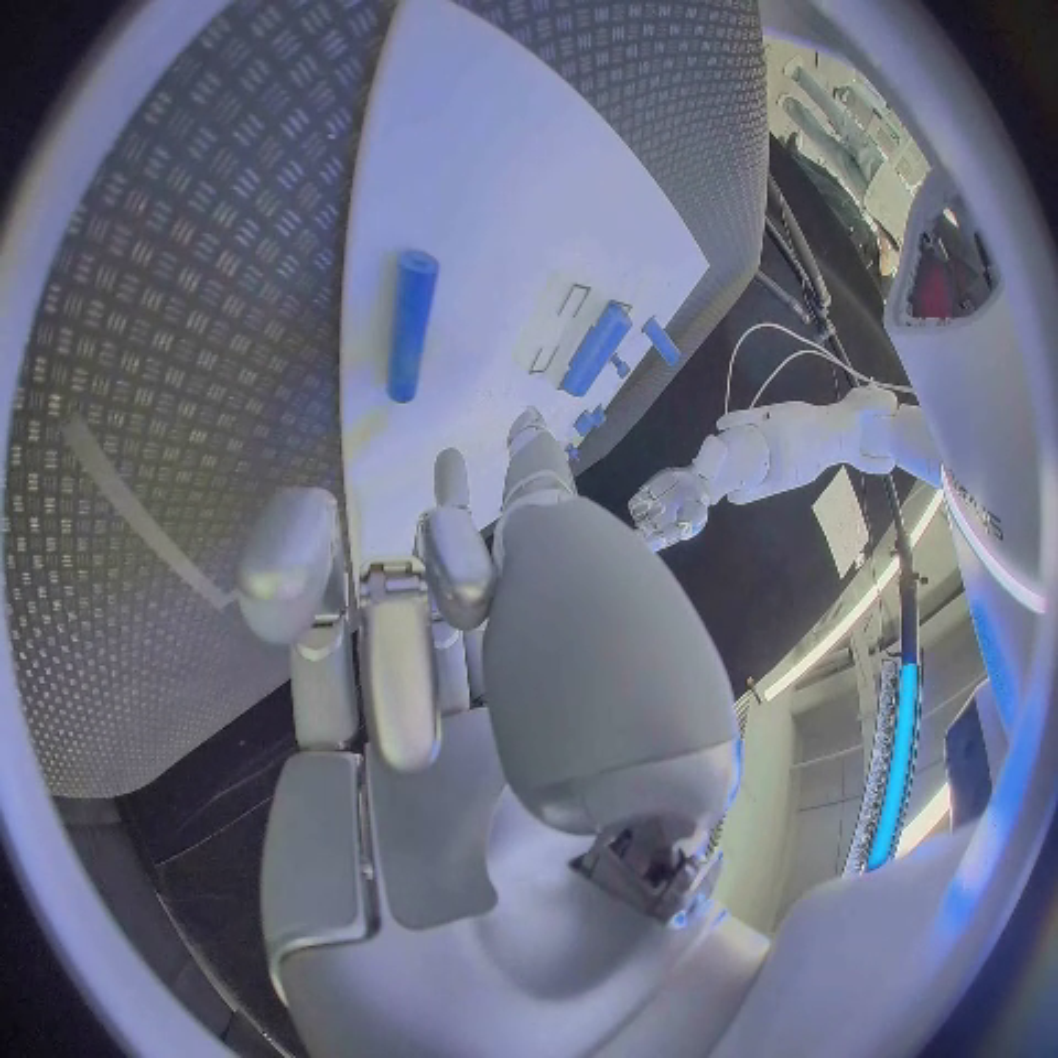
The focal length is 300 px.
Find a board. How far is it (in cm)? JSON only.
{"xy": [494, 199], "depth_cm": 8.7}
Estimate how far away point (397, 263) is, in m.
0.085
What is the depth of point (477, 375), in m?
0.166
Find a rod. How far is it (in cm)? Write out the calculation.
Position in the image: (415, 325)
Endpoints: (400, 402), (419, 251)
Span in the image = √((419 − 400)² + (402 − 251)²) = 152 px
True span ≈ 4.8 cm
Depth = focal length × true span / span in the image = 300 × 4.8 / 152 = 9.5 cm
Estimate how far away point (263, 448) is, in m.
0.099
